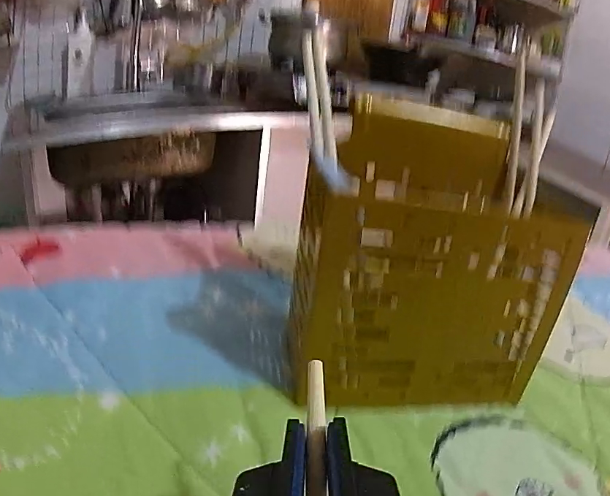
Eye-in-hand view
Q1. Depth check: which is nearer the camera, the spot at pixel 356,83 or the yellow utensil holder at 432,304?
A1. yellow utensil holder at 432,304

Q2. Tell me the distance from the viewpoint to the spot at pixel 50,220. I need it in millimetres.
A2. 1373

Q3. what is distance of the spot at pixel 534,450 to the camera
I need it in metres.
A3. 0.224

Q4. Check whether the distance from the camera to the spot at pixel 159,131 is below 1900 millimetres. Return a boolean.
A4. true

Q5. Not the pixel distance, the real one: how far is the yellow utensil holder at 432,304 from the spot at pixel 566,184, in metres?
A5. 1.377

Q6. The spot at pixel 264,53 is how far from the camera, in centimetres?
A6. 153.7

